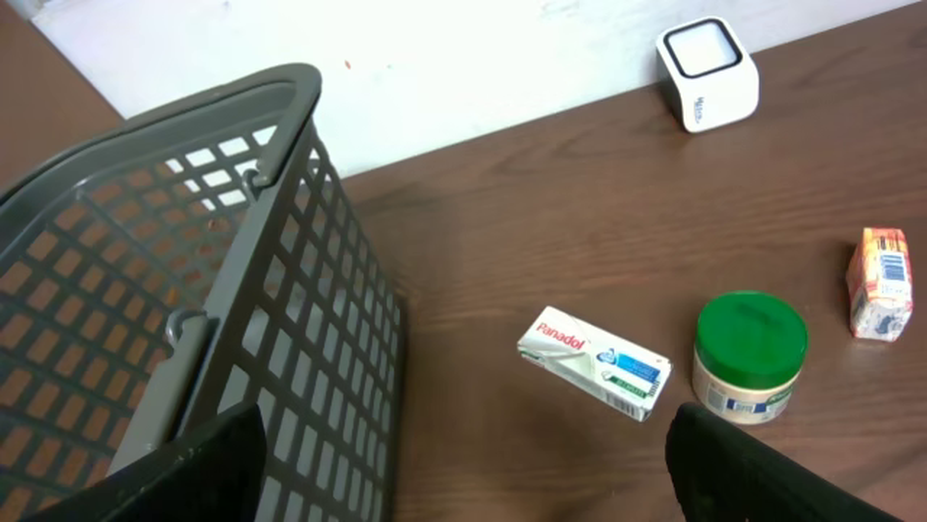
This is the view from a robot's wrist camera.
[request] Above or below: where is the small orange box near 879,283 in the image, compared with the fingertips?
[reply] Above
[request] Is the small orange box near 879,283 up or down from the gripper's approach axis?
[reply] Down
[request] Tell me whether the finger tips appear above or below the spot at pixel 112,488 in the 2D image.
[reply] Above
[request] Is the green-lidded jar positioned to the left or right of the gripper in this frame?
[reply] Right
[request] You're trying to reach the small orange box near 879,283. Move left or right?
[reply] Right
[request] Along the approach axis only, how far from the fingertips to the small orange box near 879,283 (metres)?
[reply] Approximately 0.227 m
